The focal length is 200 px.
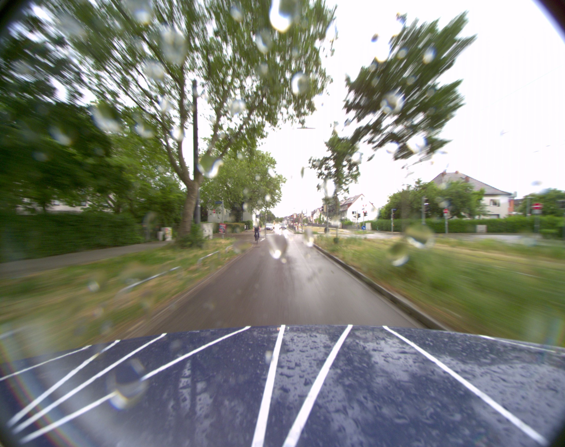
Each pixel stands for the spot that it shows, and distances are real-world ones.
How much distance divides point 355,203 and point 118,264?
73571 millimetres

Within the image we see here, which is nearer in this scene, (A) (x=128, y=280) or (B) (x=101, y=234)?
(A) (x=128, y=280)

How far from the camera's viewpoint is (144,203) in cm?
1534

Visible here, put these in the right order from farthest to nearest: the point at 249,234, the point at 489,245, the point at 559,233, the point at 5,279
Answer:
the point at 249,234 > the point at 559,233 > the point at 489,245 > the point at 5,279

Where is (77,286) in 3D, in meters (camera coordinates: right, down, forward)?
(-5.28, 1.56, 5.09)

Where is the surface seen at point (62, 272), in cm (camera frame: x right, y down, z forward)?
(-680, 144, 610)

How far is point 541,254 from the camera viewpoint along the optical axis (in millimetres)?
8914

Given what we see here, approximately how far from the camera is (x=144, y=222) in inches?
568

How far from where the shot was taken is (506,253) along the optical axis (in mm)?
9695

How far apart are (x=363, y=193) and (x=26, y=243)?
251 feet

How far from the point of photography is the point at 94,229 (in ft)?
32.3

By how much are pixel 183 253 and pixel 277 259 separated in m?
4.87

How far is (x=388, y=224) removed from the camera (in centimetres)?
3569

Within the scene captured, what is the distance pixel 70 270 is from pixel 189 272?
11.8ft

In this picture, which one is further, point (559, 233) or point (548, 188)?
point (548, 188)

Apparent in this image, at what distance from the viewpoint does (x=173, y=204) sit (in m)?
15.9

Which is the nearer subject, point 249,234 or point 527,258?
point 527,258

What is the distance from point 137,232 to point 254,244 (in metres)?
8.14

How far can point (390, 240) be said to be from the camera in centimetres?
1710

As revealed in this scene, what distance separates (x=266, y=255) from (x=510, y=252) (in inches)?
479

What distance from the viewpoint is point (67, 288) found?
4731 millimetres

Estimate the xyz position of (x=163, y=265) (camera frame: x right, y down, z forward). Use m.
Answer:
(-4.52, 1.50, 7.47)

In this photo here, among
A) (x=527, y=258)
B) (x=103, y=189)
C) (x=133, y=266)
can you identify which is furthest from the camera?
(x=103, y=189)
